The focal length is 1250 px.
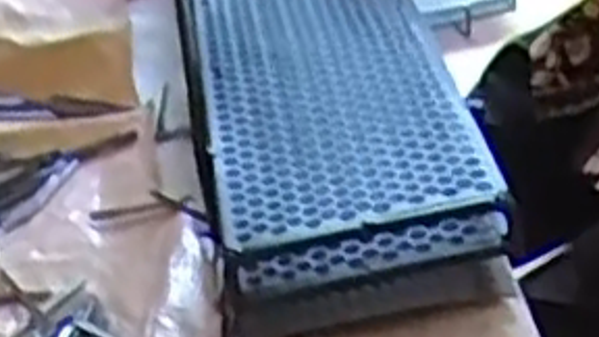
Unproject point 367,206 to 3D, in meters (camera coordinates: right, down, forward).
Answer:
(0.034, 0.019, 0.623)

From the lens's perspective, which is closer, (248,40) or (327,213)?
(327,213)

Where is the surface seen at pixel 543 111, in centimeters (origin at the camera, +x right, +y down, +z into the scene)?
(19.1, -4.5, 96.7)

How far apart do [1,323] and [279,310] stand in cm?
15.9

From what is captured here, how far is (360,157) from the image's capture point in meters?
0.664

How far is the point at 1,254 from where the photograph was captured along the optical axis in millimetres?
741

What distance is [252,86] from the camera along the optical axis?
74.2 centimetres

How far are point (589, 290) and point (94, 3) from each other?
1.545ft

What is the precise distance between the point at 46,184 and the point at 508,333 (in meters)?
0.331

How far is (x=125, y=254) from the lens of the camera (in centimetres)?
72.6

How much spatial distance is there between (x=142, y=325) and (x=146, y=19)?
32.7 cm

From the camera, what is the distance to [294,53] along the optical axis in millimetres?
764

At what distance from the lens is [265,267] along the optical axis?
2.102 ft

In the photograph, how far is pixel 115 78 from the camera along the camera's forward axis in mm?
896

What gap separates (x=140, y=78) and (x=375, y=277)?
332 millimetres

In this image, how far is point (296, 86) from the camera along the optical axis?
0.730 metres

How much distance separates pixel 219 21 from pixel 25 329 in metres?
0.248

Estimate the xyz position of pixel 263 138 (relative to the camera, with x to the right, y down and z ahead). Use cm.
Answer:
(-2.0, -1.7, 69.6)

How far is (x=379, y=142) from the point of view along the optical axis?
67.1 cm
